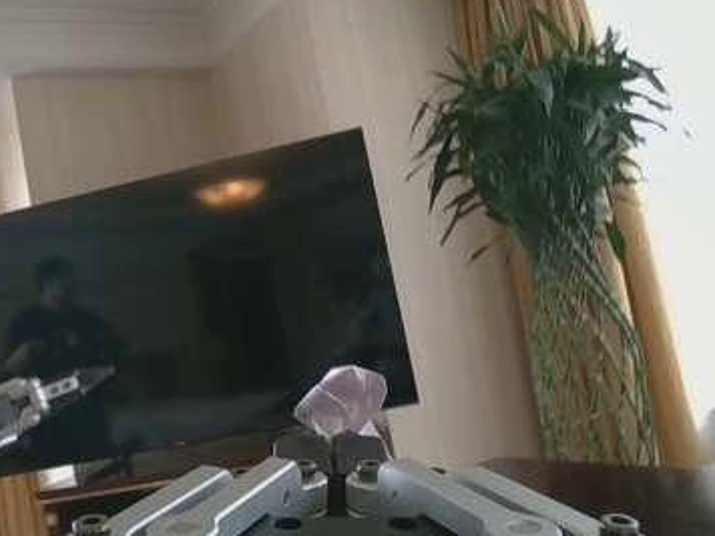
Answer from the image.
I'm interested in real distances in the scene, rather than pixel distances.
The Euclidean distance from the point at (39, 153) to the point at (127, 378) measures 1.10 metres.
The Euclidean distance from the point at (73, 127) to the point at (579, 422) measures 2.19 metres.
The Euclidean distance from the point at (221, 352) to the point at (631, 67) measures 1.45 metres.
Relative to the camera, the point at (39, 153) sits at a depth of 3.00 metres.
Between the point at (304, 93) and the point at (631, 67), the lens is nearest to the point at (631, 67).
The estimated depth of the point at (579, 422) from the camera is 2.30 metres.
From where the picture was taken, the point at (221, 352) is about 2.51 metres away.
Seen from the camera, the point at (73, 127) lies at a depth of 3.09 metres.
